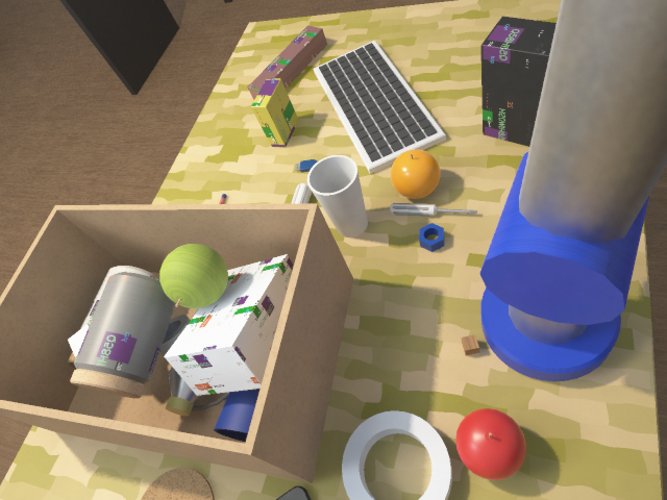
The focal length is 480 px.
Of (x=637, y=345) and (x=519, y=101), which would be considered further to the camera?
(x=519, y=101)

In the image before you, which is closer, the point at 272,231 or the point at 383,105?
the point at 272,231

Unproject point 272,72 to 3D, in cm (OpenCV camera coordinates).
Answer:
(-11.5, -33.7, 91.1)

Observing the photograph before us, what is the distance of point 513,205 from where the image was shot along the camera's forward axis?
0.399 meters

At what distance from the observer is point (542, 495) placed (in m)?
0.472

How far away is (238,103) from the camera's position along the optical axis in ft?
3.118

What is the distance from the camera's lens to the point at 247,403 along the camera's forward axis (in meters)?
0.517

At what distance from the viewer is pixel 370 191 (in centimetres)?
73.9

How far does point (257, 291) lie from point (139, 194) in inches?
69.15

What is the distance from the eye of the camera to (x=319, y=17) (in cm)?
103.9

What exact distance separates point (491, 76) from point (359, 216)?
0.837 feet

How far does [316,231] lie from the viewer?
0.525 metres

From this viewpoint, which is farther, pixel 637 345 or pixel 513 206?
pixel 637 345

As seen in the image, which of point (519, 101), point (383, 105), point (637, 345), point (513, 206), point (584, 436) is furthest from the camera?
point (383, 105)

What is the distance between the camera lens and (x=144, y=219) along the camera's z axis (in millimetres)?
619

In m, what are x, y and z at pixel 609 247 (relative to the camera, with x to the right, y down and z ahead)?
(0.199, -0.002, 0.347)

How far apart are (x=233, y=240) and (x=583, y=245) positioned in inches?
16.22

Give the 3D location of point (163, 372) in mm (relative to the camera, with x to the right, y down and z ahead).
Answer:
(-234, 168, 661)

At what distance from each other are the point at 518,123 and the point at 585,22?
480mm

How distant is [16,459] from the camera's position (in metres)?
0.653

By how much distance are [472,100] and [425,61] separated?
140 millimetres

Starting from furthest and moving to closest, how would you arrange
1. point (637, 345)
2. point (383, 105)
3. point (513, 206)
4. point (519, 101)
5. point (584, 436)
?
1. point (383, 105)
2. point (519, 101)
3. point (637, 345)
4. point (584, 436)
5. point (513, 206)

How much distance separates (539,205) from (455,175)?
37.6 cm
